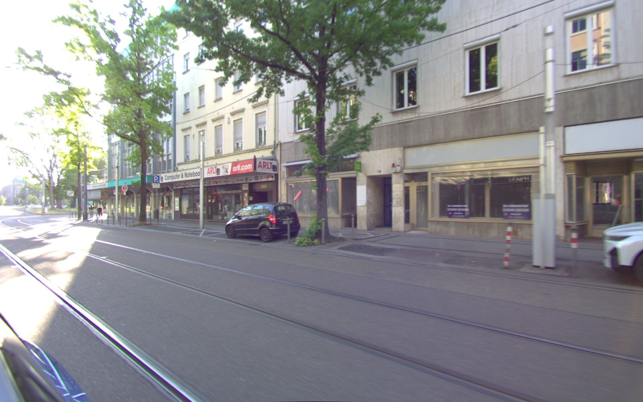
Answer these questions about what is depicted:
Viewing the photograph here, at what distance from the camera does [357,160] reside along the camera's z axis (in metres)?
16.6

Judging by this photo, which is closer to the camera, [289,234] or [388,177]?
[289,234]

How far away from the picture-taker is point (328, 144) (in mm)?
13153

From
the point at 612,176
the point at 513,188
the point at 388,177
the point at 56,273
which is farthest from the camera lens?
the point at 513,188

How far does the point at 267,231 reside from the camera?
45.2ft

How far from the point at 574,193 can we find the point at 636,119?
8.40 feet

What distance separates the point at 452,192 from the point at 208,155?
59.7ft

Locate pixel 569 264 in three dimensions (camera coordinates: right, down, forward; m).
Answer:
(6.25, 1.54, 8.27)

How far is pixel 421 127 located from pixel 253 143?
39.2 ft

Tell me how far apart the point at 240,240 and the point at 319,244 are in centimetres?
523

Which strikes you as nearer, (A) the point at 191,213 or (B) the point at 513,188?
(B) the point at 513,188

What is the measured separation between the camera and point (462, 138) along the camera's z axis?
13.3 metres

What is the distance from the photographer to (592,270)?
753 centimetres

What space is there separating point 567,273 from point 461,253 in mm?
3024

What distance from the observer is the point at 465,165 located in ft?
43.3

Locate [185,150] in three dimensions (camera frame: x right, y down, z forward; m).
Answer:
(-11.60, -4.27, 29.46)

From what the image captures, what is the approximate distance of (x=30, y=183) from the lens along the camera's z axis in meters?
74.3

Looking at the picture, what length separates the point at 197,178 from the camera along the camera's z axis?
78.3 feet

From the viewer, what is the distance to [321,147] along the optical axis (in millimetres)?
12623

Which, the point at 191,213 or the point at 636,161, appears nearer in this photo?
the point at 636,161

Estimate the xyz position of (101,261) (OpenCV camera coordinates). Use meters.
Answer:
(-6.22, 1.73, 9.67)

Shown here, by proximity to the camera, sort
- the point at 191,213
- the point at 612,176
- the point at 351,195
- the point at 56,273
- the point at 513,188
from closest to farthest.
1. the point at 56,273
2. the point at 612,176
3. the point at 351,195
4. the point at 513,188
5. the point at 191,213

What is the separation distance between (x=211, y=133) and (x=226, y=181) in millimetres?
4414
